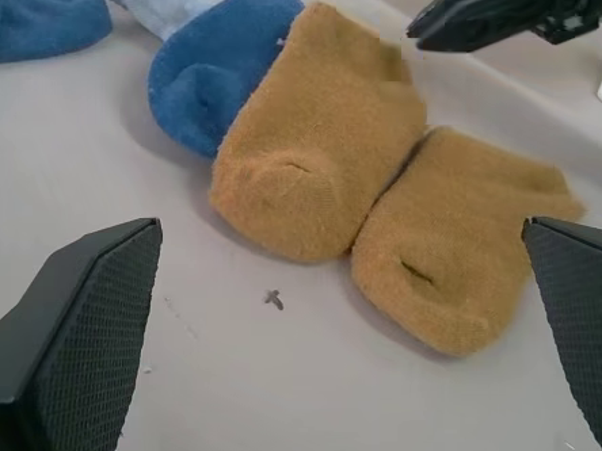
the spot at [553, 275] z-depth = 9.2 centimeters
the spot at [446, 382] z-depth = 19.9 centimeters
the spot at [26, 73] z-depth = 24.0 centimeters
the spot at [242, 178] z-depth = 21.1 centimeters
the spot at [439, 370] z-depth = 20.2 centimeters
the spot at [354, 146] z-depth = 24.0 centimeters
